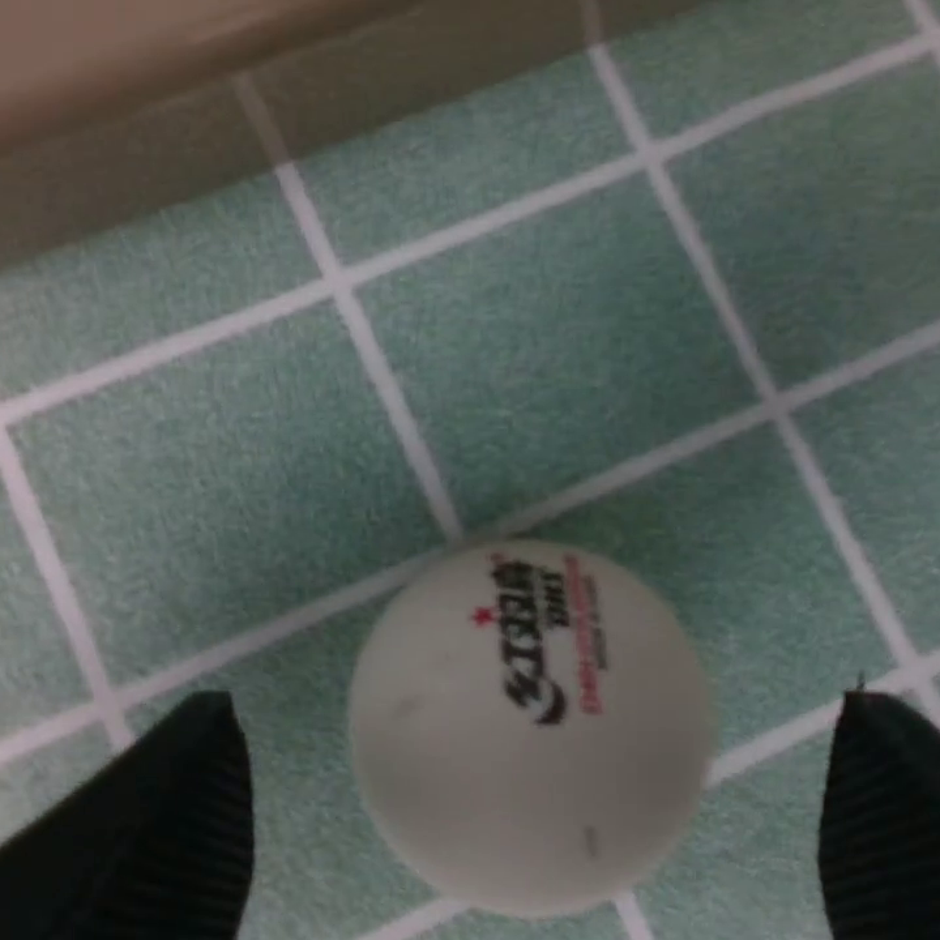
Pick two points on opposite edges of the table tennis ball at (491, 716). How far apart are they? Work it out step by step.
Real size ≈ 3.8 cm
Edge pixels: (354, 674), (703, 783)
Size in pixels = √((703 - 354)² + (783 - 674)²) = 366 px
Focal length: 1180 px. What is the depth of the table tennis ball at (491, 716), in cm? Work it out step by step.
Distance from the camera = focal length × real size / size in pixels = 1180 × 3.8 / 366 = 12.3 cm
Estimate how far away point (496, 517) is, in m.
0.159
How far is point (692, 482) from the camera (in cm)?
16.3
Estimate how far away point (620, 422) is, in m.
0.164
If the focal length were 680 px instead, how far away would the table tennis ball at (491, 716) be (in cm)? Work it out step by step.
Distance from the camera = focal length × real size / size in pixels = 680 × 3.8 / 366 = 7.1 cm
